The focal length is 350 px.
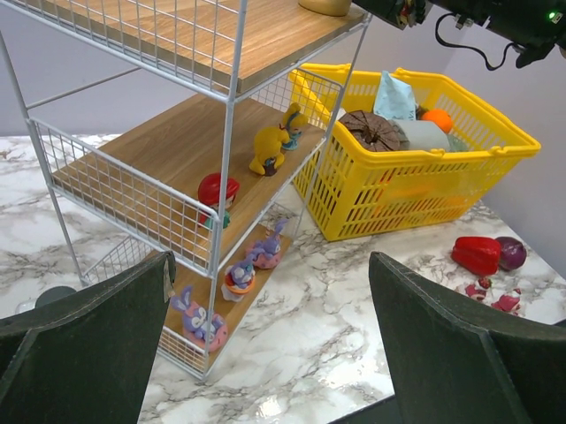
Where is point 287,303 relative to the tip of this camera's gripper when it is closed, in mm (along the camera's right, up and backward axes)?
(10, -127, -430)

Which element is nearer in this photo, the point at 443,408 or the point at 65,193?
the point at 443,408

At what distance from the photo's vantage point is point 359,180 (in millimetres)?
559

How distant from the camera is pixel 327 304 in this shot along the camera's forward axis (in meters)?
0.59

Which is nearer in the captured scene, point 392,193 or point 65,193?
point 65,193

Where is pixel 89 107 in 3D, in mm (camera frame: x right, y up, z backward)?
(-426, 237, -746)

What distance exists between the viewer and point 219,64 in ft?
0.64

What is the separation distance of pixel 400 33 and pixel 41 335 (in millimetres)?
1040

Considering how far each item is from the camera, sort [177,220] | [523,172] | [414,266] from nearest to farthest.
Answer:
1. [177,220]
2. [414,266]
3. [523,172]

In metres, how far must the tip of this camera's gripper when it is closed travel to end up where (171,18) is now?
0.19

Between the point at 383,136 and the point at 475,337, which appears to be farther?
the point at 383,136

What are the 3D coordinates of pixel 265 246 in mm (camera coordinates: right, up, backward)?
(-33, -51, -579)

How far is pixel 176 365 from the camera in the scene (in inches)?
18.44

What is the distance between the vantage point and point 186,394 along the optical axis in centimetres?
44.9

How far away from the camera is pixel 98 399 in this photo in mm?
90

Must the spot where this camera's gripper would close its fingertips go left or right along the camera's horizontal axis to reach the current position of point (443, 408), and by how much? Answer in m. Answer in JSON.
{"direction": "right", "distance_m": 0.044}

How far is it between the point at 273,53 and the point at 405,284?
18.5 centimetres

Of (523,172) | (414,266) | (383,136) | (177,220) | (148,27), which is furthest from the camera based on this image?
(523,172)

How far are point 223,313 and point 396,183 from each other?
36.0 centimetres

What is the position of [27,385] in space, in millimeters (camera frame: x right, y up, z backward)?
(-49, -32, -66)

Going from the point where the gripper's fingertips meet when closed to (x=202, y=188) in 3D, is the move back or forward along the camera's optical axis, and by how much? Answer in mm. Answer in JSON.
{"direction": "forward", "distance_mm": 159}

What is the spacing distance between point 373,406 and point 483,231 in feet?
1.81

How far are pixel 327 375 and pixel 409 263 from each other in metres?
0.31

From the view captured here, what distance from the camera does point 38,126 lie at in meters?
0.29

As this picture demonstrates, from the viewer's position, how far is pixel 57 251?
55.3cm

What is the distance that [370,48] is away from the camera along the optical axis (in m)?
0.90

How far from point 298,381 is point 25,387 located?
1.568ft
